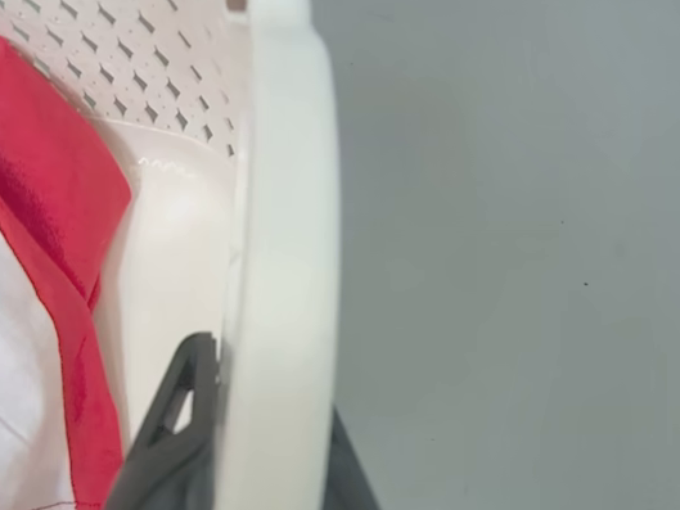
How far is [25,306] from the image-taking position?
167 millimetres

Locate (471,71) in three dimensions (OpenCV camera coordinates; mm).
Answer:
(47, -68, 243)

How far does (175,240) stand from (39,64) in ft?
0.229

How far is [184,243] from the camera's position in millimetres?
203

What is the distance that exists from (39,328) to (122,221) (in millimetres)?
47

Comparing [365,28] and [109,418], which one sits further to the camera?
[365,28]

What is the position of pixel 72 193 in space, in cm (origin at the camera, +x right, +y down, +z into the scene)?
(-8.1, -1.9, 18.3)

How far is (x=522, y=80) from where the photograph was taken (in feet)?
0.797

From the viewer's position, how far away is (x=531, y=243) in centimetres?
23.7

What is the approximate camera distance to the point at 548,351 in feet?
0.768

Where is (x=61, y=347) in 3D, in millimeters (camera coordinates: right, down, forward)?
(-81, 28, 176)

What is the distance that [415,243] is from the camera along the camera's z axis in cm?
23.7

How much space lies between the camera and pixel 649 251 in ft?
0.774

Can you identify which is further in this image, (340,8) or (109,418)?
(340,8)

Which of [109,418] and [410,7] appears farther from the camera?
[410,7]

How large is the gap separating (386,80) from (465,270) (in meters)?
0.076

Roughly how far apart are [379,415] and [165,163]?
116 mm

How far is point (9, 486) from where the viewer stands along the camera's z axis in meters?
0.167

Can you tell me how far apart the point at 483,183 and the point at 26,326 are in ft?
0.533

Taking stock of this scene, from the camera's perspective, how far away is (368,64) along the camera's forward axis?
24.4 centimetres

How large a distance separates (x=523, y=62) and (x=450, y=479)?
15.2 cm
